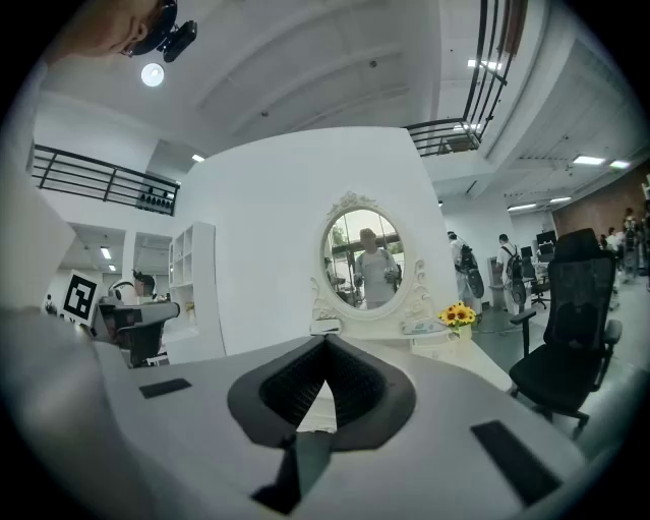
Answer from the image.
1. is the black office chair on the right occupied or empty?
The black office chair on the right is empty.
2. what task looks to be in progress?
Someone seems to be holding the gripper up to a white dressing table, but no object is clearly being handled yet, so the exact task isn't clear.
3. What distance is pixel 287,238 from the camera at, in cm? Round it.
103 cm
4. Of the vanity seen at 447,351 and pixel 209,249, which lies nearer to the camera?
the vanity seen at 447,351
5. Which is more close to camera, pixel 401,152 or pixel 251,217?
pixel 401,152
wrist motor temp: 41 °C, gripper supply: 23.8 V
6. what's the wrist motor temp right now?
The wrist motor is at 41 °C.
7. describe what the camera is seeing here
A fisheye view over a gripper shows a white dressing table with an ornate oval mirror and yellow flowers, in a bright open room with office chairs, people in the background and a railed upper level.
